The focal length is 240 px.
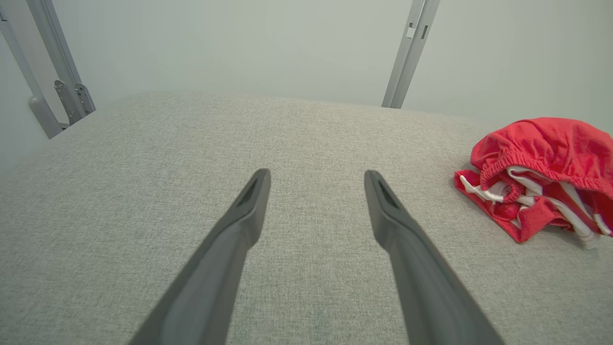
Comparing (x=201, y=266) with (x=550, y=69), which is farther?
(x=550, y=69)

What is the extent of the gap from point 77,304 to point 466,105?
995 millimetres

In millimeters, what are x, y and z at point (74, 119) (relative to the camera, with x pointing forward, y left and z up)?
(753, 787, 155)

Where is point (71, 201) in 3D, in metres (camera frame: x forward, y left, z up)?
(0.202, 0.214, -0.034)

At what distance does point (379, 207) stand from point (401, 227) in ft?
0.04

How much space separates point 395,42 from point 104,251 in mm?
769

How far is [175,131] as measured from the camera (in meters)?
0.30

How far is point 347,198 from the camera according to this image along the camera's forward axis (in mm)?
235

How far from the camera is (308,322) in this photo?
15.4cm

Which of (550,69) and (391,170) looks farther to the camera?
(550,69)

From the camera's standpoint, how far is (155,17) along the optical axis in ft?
2.01

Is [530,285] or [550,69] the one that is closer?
[530,285]

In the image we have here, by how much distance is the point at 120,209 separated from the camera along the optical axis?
0.20m

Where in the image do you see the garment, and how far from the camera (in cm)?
(541, 163), 21.0 cm

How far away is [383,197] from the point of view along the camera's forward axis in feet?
0.29

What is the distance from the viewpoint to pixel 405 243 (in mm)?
70

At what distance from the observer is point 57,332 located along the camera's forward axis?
0.13 metres

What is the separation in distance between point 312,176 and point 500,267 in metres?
0.19
